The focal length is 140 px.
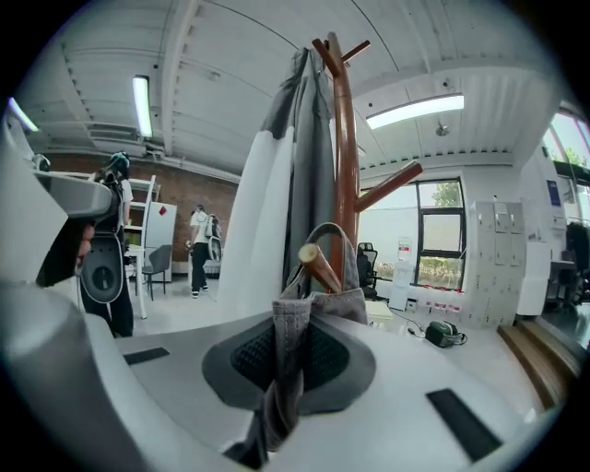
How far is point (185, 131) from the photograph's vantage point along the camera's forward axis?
1.904 meters

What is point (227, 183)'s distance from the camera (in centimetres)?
364.4

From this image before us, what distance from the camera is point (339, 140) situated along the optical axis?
0.173 metres

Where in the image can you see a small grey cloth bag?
(317, 300)

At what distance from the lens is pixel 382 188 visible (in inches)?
5.54

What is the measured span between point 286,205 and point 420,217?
133.48 inches

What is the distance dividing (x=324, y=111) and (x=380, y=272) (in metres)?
3.180

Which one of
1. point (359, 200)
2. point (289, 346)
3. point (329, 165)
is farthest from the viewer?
point (329, 165)

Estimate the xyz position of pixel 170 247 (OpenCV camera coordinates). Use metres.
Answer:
(-2.120, 0.164, 1.866)

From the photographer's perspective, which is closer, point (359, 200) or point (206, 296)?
point (359, 200)

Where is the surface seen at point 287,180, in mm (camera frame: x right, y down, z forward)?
(-13, -83, 191)

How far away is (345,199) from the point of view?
6.47 inches

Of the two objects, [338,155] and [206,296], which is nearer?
[338,155]

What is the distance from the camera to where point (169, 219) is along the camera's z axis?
2306 mm

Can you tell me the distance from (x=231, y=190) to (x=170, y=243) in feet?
7.290

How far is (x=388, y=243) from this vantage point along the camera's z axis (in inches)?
110.04

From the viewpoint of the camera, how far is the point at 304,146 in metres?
0.187

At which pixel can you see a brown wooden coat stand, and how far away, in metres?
(345, 156), 0.167 metres

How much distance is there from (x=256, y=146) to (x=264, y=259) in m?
0.198
